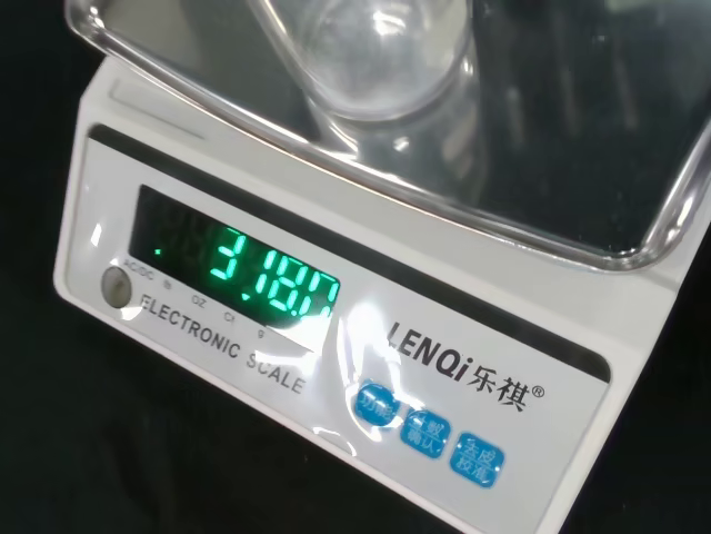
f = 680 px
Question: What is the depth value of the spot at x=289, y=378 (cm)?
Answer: 21.1cm

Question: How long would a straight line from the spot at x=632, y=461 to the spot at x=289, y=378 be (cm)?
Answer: 11.0cm

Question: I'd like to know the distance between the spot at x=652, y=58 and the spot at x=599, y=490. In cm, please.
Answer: 12.8cm

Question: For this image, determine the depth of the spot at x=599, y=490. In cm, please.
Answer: 21.3cm

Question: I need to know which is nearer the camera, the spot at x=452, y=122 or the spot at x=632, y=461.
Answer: the spot at x=452, y=122

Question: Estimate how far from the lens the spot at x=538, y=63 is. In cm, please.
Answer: 18.3cm

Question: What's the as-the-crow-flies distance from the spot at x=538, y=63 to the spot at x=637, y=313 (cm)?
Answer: 7.1cm

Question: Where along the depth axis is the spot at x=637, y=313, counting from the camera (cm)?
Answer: 16.8cm

